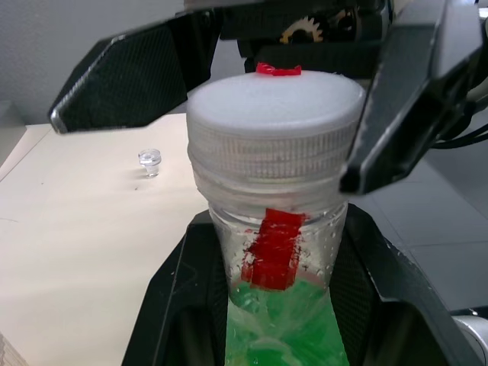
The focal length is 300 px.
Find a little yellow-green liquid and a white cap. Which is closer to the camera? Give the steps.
Little yellow-green liquid: at (284, 328), depth ≈ 7.7 cm
White cap: at (242, 137), depth ≈ 5.2 cm
Depths: 5.2 < 7.7
Closer to the camera: white cap
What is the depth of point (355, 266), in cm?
6.1
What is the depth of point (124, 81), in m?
0.072
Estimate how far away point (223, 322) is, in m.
0.065
